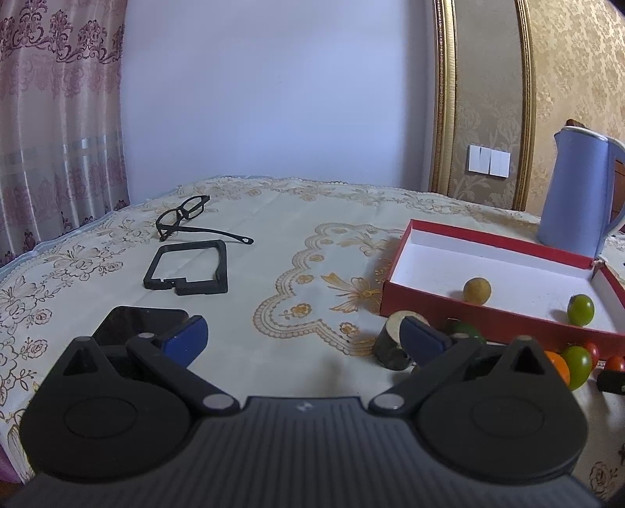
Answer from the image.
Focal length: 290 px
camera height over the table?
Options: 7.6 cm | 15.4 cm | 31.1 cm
15.4 cm
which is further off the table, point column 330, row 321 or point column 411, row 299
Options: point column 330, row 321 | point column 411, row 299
point column 411, row 299
